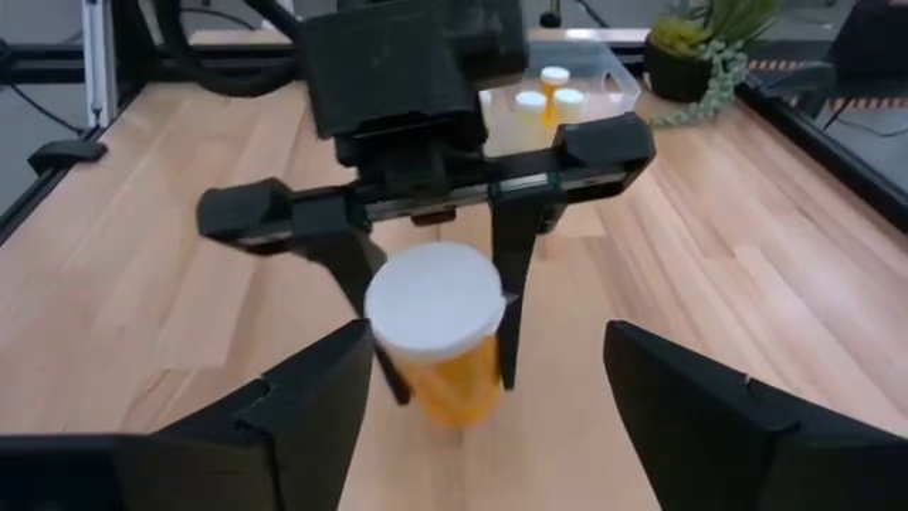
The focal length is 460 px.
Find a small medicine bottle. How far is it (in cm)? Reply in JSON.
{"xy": [436, 304], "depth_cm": 15.5}
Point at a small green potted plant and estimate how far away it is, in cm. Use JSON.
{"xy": [695, 58], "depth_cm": 50.9}
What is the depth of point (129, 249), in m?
0.351
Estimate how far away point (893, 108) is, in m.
2.533
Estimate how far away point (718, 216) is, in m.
0.399
